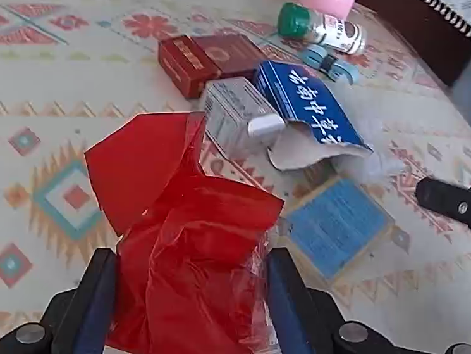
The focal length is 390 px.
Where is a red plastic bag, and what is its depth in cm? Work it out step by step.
Pixel: (189, 228)
Opposite edges: (117, 248), (267, 230)
Apparent size = √((267 - 117)² + (248 - 230)²) = 151 px
Real size ≈ 4.7 cm
Depth = focal length · real size / apparent size = 390 · 4.7 / 151 = 12.1 cm
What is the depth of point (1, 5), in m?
0.353
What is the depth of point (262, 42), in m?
0.404
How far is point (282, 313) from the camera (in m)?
0.095
